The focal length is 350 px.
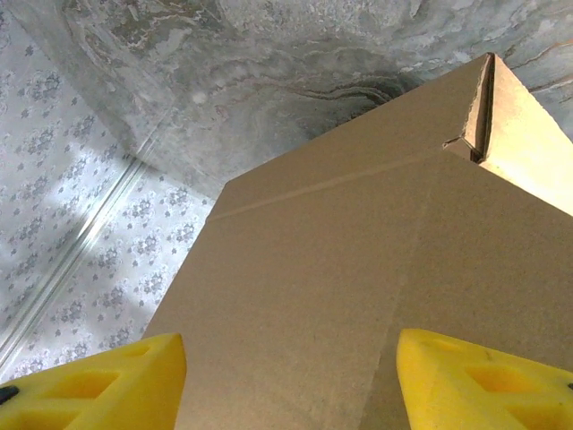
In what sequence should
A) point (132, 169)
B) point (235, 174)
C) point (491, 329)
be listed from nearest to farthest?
point (491, 329) < point (235, 174) < point (132, 169)

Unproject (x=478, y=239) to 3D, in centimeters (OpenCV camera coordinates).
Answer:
(6.4, 0.8, 11.6)

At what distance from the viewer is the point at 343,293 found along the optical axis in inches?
5.04

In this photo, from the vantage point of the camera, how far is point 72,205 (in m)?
0.689

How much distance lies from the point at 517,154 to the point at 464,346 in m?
0.095

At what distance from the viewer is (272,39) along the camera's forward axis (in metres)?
0.230

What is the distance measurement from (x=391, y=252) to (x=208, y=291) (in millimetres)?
154

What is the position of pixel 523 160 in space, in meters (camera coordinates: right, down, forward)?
(0.095, -0.022, 0.139)

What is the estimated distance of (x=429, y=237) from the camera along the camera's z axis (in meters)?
0.112

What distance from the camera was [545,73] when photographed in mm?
162

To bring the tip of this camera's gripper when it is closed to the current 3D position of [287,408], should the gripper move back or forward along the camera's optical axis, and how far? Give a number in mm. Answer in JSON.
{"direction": "forward", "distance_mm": 26}

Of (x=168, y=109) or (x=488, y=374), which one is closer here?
(x=488, y=374)

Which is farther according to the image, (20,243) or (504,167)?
(20,243)

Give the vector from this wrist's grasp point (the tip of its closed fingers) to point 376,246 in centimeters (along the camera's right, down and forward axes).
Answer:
(3.1, -2.4, 3.3)

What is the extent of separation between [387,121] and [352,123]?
3.6 cm

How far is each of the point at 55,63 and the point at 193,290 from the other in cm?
42.1

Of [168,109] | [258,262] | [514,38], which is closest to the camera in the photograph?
[514,38]

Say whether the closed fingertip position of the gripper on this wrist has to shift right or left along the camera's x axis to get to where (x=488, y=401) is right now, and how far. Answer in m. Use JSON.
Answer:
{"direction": "right", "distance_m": 0.033}

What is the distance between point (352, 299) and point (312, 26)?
16.3 centimetres

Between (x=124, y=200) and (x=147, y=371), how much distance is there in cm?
80.5

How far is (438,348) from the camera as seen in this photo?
79 mm

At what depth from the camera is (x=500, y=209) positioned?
0.400 ft

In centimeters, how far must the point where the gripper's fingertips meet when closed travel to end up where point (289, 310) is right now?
5.7

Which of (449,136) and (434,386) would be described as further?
(449,136)

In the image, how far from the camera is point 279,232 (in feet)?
0.649

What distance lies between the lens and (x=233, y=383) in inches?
6.08

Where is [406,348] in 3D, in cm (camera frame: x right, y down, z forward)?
(3.0, 3.3, 8.7)
